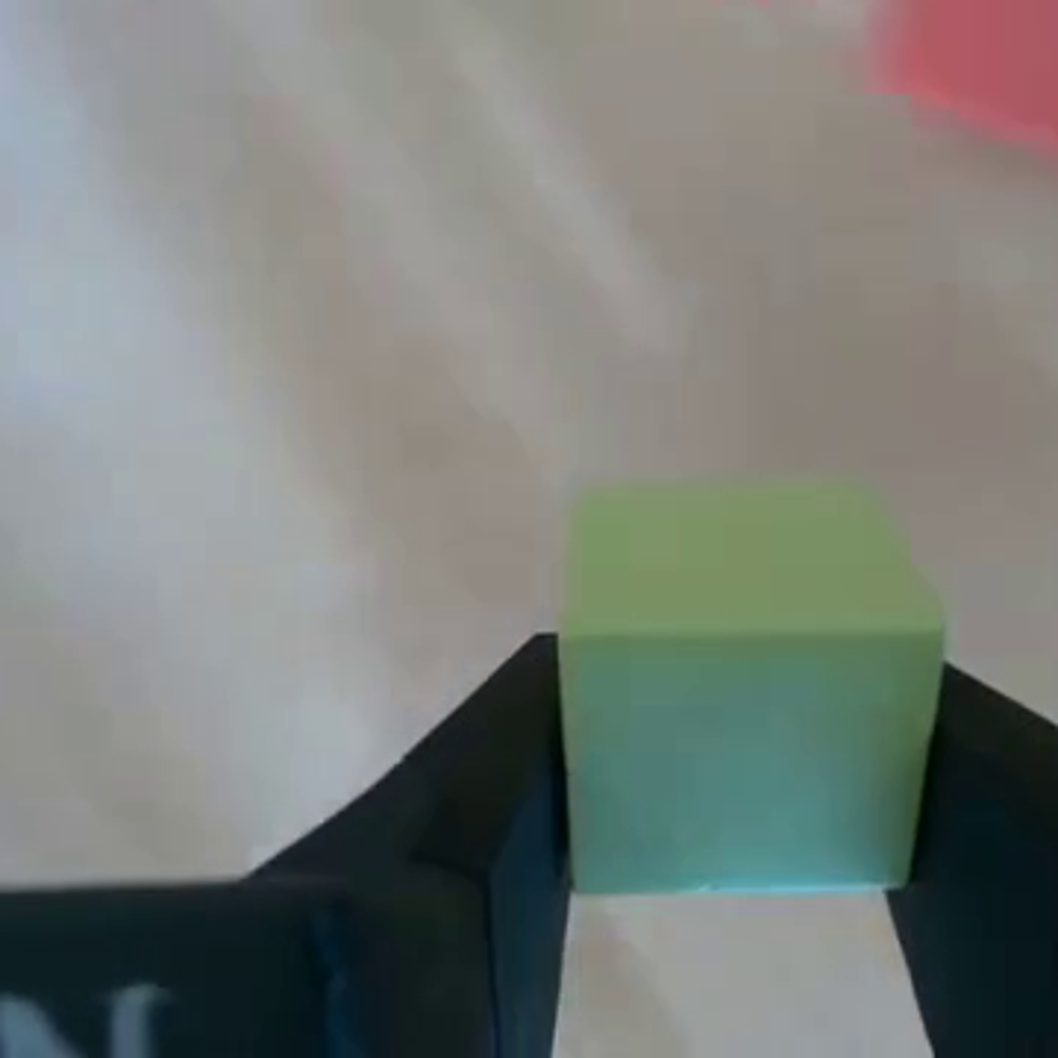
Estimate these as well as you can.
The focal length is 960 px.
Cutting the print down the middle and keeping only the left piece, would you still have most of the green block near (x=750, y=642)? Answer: no
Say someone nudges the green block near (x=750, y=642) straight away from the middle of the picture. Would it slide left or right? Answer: right
